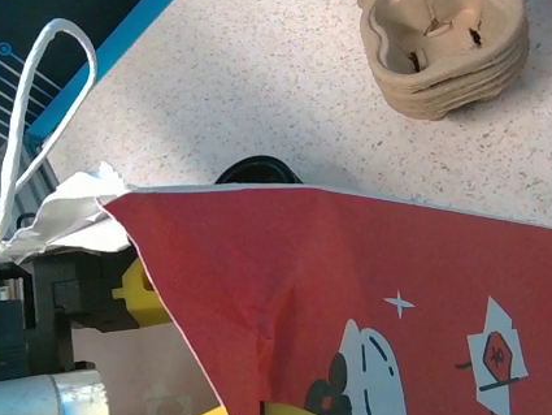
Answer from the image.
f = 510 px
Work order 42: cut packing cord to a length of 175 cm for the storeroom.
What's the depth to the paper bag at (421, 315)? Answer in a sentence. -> Its depth is about 134 mm.
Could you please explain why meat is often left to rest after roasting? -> Resting lets the juices settle back through the meat, so less is lost when it is carved.
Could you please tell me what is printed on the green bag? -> The bag is red, with cartoon-like designs
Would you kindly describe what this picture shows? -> A red bag with printed cartoon-like designs lies on a speckled pale surface, with a stack of beige pulp trays and some black and yellow equipment nearby.
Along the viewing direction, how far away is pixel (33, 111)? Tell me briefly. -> Roughly 756 mm.
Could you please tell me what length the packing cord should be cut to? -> The packing cord should be cut to 175 cm.
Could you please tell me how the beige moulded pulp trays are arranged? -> Stacked together
